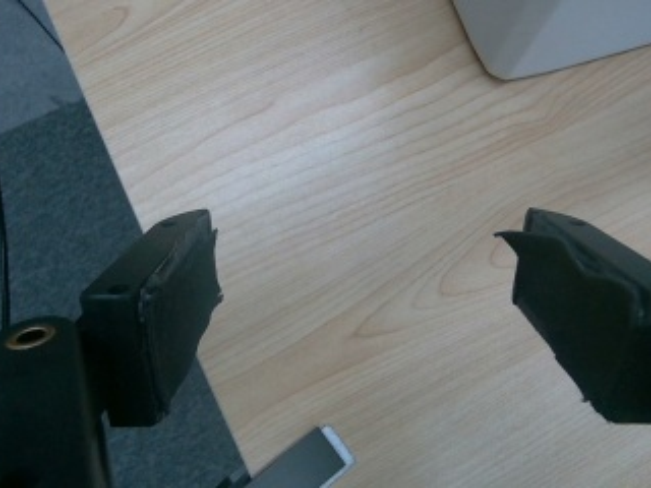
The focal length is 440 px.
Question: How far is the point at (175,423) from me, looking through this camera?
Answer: ~84.0 cm.

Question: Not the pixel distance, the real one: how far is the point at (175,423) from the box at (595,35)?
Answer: ~87.4 cm.

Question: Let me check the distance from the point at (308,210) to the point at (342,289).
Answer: ~4.4 cm.

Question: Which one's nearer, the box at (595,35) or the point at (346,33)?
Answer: The box at (595,35).

